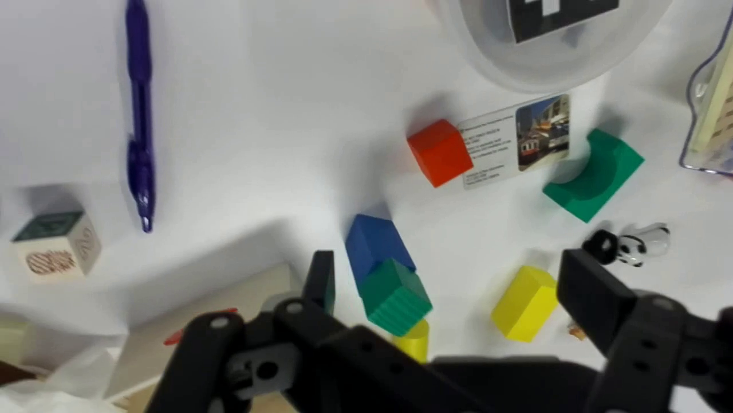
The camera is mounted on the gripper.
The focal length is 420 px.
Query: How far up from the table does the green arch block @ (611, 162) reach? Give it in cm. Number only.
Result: 3.0
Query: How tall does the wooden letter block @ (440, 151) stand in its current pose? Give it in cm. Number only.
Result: 3.0
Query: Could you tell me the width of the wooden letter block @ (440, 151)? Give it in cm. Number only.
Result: 3.2
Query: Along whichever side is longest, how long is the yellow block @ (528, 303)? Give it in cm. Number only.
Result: 6.6
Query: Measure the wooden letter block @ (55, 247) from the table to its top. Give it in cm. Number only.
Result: 2.9
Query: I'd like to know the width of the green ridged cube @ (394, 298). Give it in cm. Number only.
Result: 4.0
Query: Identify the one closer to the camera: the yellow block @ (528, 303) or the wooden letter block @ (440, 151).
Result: wooden letter block
